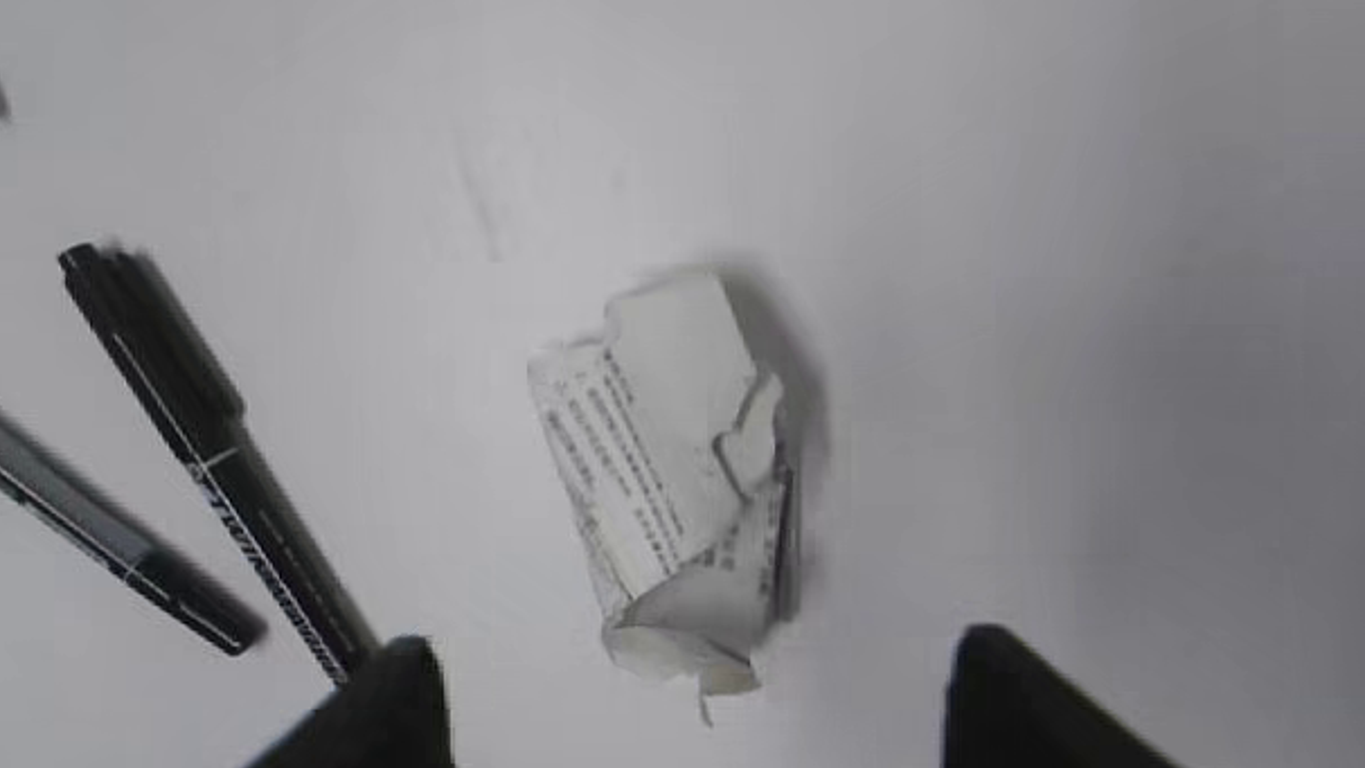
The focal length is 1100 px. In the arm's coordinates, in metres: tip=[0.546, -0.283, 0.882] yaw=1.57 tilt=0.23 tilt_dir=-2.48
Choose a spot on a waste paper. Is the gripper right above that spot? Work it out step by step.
Waste paper: pixel (676, 487)
Where the gripper would land: (765, 492)
Offset right in the picture: about -0.017 m
Offset up in the picture: about 0.000 m
Picture right, in the arm's axes = (cos(yaw), sin(yaw)) = (cos(1.57), sin(1.57)) = (0.001, 1.000)
Picture up, in the arm's axes = (-sin(yaw), cos(yaw)) = (-1.000, 0.001)
Move = offset right * picture right + offset up * picture up = -0.017 * (0.001, 1.000) + 0.000 * (-1.000, 0.001) = (0.000, -0.017) m
New position = tip + move = (0.546, -0.283) + (0.000, -0.017) = (0.546, -0.300) m
Length of the move = sqrt(0.000^2 + (-0.017)^2) = 0.017 m
Lined up (within 0.02 m)? 0.017 < 0.02, so yes
